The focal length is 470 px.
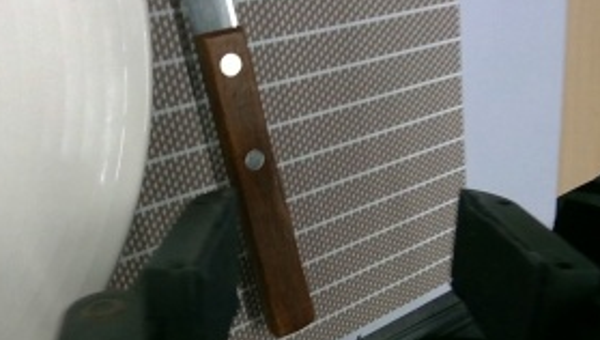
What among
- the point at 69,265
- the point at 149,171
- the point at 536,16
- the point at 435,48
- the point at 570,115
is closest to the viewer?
the point at 69,265

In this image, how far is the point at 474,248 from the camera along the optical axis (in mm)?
94

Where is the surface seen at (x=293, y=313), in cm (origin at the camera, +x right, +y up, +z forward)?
(-0.2, -4.8, 15.3)

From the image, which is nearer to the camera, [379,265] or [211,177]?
[211,177]

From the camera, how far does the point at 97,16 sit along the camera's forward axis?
0.301 ft

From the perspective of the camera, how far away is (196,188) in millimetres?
142

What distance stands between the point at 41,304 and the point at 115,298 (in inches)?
1.45

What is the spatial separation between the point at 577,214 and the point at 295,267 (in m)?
1.19

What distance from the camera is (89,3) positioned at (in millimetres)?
91

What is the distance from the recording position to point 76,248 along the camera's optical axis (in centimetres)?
9.6

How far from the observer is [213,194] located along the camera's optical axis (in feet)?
0.36

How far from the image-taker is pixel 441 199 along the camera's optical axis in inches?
7.47

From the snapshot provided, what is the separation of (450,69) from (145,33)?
0.401ft

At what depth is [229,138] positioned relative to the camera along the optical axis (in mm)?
134

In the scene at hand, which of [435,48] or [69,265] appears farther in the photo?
[435,48]

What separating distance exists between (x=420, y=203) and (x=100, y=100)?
12.9 cm

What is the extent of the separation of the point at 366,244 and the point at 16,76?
0.13 meters

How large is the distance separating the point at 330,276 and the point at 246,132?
0.222 ft

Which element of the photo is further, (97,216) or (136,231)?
(136,231)

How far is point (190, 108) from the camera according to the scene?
0.450ft

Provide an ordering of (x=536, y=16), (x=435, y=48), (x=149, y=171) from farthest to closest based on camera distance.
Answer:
(x=536, y=16) > (x=435, y=48) > (x=149, y=171)

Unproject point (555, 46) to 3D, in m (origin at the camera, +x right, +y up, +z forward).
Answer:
(0.110, 0.053, 0.203)

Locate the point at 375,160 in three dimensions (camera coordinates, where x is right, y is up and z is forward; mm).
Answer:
(27, 3, 170)
